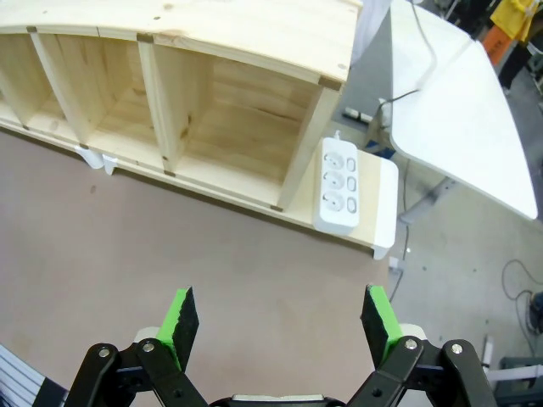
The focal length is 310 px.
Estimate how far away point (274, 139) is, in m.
0.554
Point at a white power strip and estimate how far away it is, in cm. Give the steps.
Location: (346, 186)
Endpoints: (318, 183), (358, 187)
Span in the image = sqrt((358 - 318)^2 + (187 - 183)^2) = 40 px
Real span: about 7.1 cm
Distance from the camera = focal length * real span / span in the image = 310 * 7.1 / 40 = 55.0 cm
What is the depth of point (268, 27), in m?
0.280
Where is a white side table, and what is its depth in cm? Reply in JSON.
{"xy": [458, 127], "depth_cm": 83.0}
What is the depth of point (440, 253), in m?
1.703
